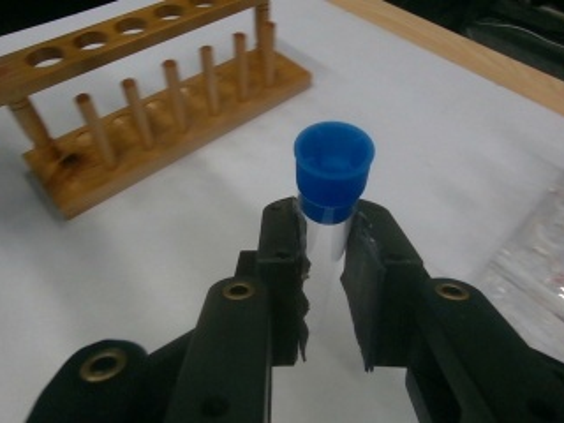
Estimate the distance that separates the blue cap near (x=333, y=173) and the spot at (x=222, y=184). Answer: 9.1 inches
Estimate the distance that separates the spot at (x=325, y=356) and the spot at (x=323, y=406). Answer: 1.0 inches
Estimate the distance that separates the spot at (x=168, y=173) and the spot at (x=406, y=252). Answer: 9.8 inches
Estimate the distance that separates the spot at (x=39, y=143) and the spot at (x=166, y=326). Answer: 6.2 inches
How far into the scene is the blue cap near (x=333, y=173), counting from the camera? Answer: 2.6 inches
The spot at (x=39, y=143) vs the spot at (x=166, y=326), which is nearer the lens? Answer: the spot at (x=166, y=326)
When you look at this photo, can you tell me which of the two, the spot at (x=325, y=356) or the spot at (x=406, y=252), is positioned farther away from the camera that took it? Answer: the spot at (x=325, y=356)
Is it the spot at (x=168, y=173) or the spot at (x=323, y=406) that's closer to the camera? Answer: the spot at (x=323, y=406)
